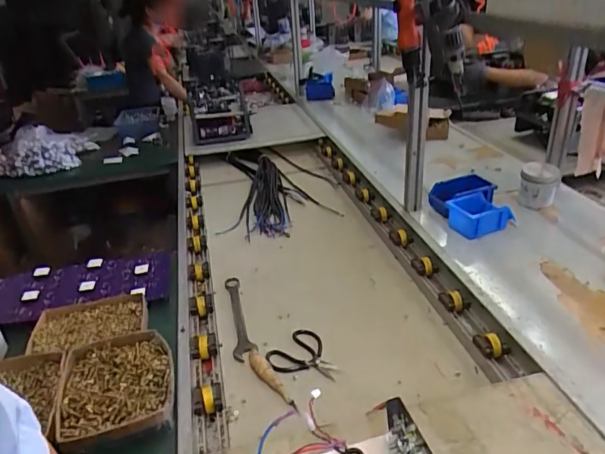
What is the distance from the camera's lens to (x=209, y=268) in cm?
128.5

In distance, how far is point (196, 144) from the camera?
2.114 metres

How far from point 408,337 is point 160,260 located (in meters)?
0.617

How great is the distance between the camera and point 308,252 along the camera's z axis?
1.382 m

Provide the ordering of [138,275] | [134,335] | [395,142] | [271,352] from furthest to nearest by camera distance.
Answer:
[395,142] > [138,275] > [271,352] > [134,335]

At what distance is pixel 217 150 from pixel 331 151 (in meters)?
0.500

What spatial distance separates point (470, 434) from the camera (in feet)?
2.436

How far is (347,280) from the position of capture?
1.290 m

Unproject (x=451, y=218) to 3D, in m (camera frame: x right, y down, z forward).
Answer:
(0.408, -0.023, 1.318)

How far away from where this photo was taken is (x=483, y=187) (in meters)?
1.392

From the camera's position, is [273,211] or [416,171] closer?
[416,171]

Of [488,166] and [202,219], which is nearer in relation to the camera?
[202,219]

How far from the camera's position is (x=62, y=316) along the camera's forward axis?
101.0 centimetres

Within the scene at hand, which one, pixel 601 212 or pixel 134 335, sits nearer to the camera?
pixel 134 335

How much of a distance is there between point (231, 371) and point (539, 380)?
0.573 metres

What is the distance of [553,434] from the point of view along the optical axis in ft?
2.407

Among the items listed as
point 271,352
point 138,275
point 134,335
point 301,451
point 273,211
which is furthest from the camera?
point 273,211

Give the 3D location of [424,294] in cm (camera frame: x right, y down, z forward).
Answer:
(29.6, 16.4, 116.3)

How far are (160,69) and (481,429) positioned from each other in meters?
2.413

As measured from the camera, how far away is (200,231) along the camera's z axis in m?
1.472

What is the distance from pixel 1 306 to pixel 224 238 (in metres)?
0.613

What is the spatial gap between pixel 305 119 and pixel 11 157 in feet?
5.156

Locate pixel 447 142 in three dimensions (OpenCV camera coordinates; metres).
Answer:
(0.631, -0.366, 2.089)
